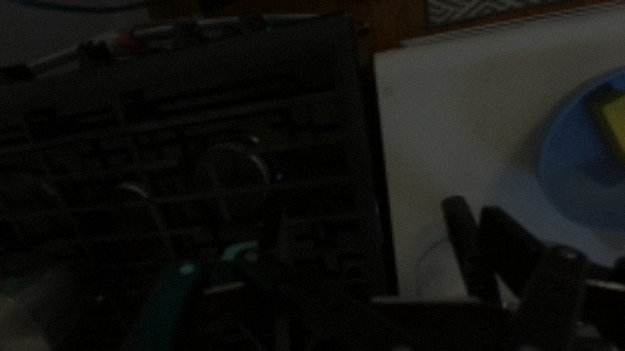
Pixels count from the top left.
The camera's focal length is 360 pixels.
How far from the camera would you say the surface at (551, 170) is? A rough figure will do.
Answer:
40 centimeters
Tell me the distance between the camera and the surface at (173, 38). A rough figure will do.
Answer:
55 centimeters
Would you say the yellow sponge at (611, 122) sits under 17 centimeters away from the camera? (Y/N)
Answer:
N
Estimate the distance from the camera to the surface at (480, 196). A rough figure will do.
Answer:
44 centimeters
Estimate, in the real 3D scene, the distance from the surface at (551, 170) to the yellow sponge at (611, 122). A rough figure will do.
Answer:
7 centimeters
